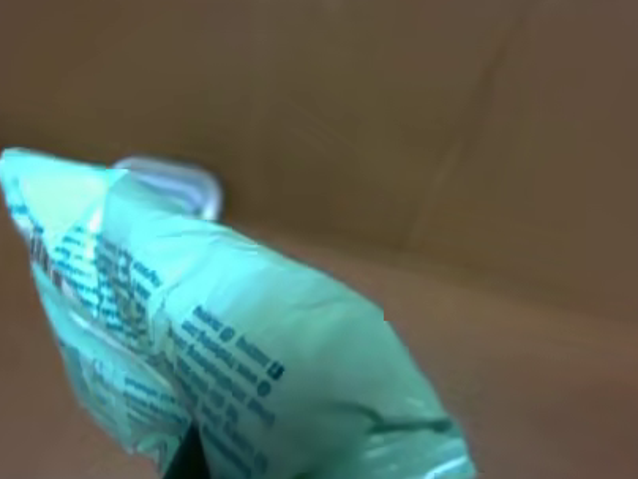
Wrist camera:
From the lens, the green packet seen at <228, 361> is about 8.0 cm away.
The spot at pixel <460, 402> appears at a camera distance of 38.9 cm.
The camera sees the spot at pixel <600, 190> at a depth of 37.9 cm.
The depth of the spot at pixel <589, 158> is 35.7 cm.
